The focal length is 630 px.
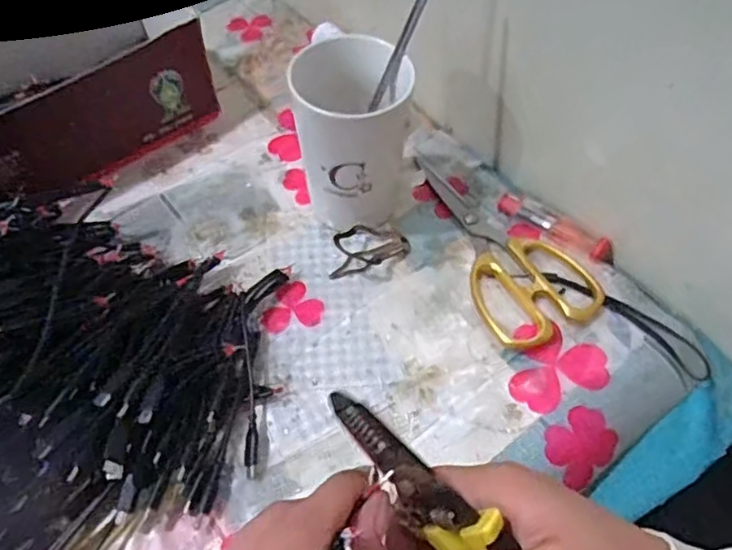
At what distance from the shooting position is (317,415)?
0.392 m

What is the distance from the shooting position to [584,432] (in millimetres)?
385

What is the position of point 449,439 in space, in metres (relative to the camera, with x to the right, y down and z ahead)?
(0.051, 0.100, 0.382)

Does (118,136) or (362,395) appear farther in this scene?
(118,136)

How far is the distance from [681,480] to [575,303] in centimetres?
12.8

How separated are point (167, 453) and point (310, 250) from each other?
0.173m

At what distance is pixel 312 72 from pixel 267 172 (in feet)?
0.395

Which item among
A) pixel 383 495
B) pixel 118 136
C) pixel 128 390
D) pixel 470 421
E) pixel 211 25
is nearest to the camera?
pixel 383 495

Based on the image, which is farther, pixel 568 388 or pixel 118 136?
pixel 118 136

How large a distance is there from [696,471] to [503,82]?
0.946ft

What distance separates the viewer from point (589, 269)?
44.1 centimetres

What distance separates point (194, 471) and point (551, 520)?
0.680 feet

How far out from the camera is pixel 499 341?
0.413 meters

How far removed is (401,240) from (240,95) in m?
0.208

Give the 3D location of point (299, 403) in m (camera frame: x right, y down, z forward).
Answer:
(-0.042, 0.081, 0.396)

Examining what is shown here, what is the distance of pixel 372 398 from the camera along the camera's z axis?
1.301 ft

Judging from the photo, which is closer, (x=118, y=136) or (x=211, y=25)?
(x=118, y=136)

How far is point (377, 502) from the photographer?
24.7 centimetres

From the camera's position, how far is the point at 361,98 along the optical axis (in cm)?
42.4

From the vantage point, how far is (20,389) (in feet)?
1.084

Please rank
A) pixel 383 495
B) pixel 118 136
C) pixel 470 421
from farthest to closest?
1. pixel 118 136
2. pixel 470 421
3. pixel 383 495

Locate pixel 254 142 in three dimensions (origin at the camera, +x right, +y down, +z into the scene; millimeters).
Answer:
(-92, -109, 518)

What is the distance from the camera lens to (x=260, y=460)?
376 millimetres
